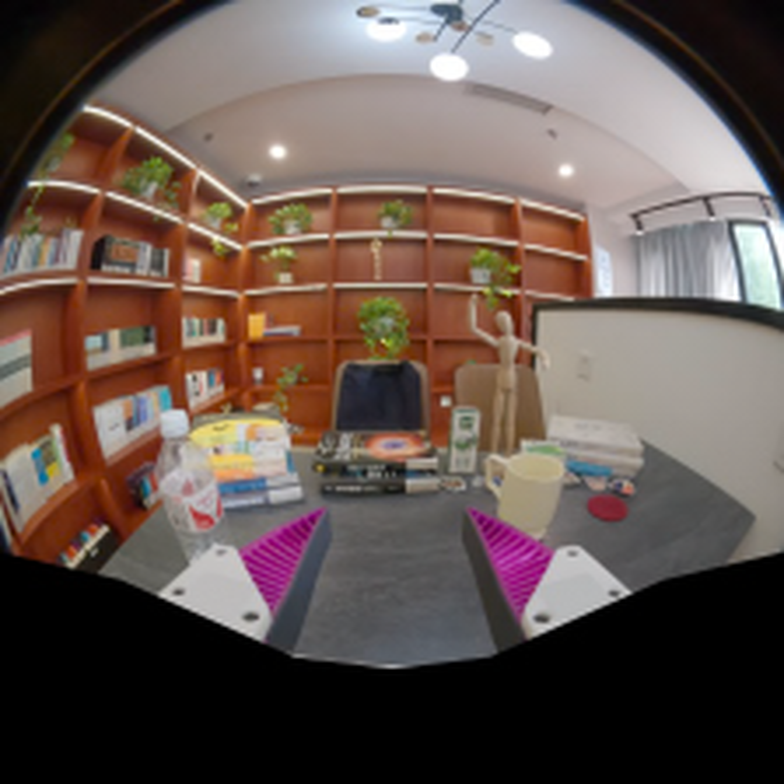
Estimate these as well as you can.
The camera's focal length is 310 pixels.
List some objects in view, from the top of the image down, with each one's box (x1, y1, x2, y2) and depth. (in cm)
- wooden bookshelf: [0, 105, 592, 564], 235.2 cm
- green potted plant: [378, 200, 413, 234], 219.8 cm
- green potted plant: [270, 203, 312, 234], 217.0 cm
- green potted plant: [203, 203, 231, 231], 179.7 cm
- green potted plant: [259, 245, 298, 284], 225.1 cm
- green potted plant: [469, 248, 522, 312], 226.6 cm
- wooden mannequin figure: [469, 294, 550, 455], 54.6 cm
- green potted plant: [357, 298, 410, 360], 234.3 cm
- chair: [332, 360, 430, 434], 119.9 cm
- chair: [455, 364, 546, 452], 119.8 cm
- green potted plant: [273, 364, 308, 413], 257.8 cm
- green white box: [448, 406, 480, 472], 59.3 cm
- clear plastic bottle: [154, 410, 234, 564], 23.5 cm
- book: [546, 416, 644, 458], 57.4 cm
- book: [312, 430, 438, 472], 62.2 cm
- cream mug: [486, 455, 564, 539], 35.7 cm
- red round coaster: [588, 494, 626, 522], 41.7 cm

